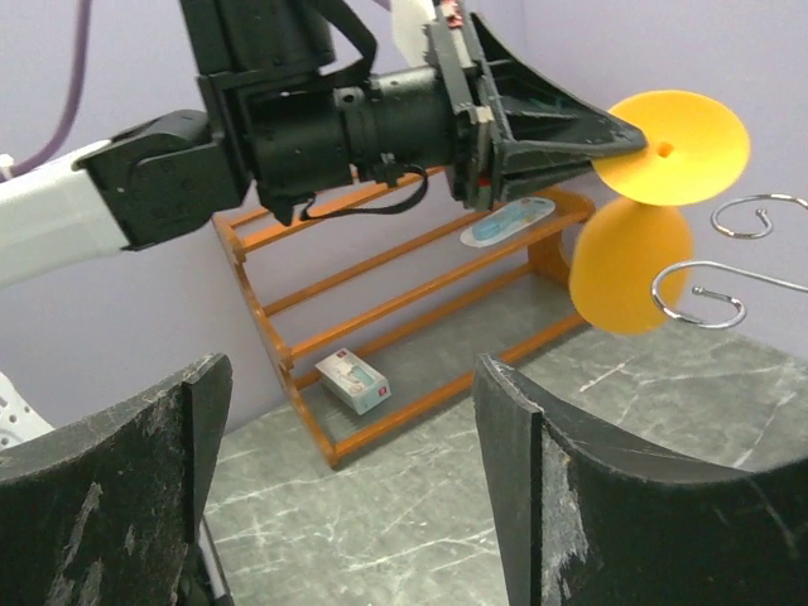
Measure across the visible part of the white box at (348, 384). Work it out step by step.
Physical size ≈ 6.2 cm
Edge pixels: (338, 397), (367, 363)
Apparent size = √((367 - 338)² + (397 - 363)²) = 45 px
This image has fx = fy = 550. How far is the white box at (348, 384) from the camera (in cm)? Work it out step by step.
Distance from the camera = focal length · physical size / apparent size = 550 · 6.2 / 45 = 75.8 cm
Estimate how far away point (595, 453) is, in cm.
7.8
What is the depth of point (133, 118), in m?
0.630
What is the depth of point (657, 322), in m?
0.388
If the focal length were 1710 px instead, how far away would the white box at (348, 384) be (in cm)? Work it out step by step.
Distance from the camera = focal length · physical size / apparent size = 1710 · 6.2 / 45 = 235.6 cm
